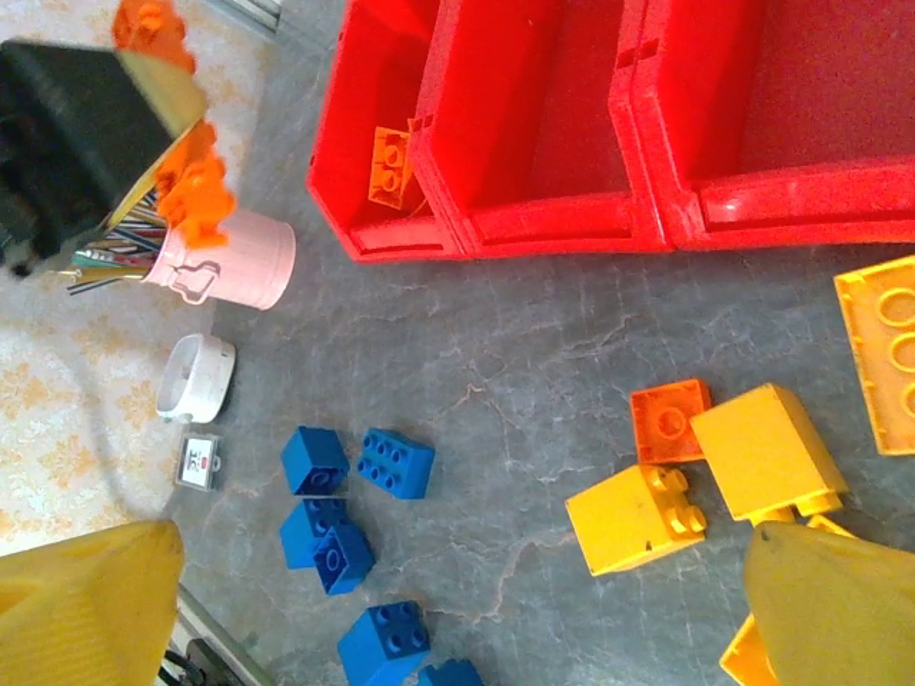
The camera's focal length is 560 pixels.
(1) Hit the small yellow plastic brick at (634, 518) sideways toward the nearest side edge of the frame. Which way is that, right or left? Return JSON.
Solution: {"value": "right"}
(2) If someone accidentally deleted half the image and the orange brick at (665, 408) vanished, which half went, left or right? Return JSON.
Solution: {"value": "right"}
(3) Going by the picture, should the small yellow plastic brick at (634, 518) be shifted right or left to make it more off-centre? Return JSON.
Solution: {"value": "right"}
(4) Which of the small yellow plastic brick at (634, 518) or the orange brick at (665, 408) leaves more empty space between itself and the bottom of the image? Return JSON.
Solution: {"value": "the orange brick"}
